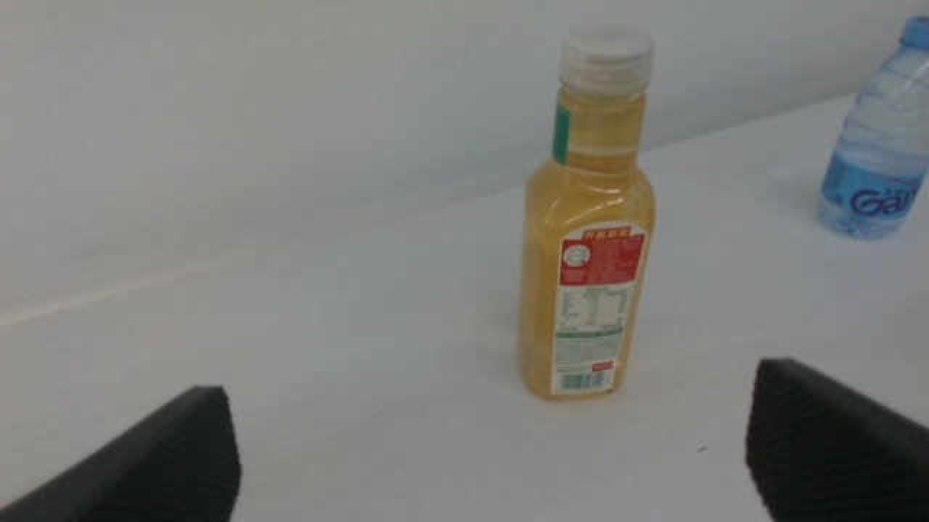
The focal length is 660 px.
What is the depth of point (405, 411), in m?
0.388
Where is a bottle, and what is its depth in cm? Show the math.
Pixel: (588, 224)
Edge pixels: (525, 209), (654, 216)
Apparent span = √((654 − 525)² + (216 − 209)²) = 129 px
Actual span ≈ 6.3 cm
Depth = focal length × actual span ÷ apparent span = 660 × 6.3 ÷ 129 = 32.2 cm
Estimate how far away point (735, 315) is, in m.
0.440
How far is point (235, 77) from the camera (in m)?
0.484
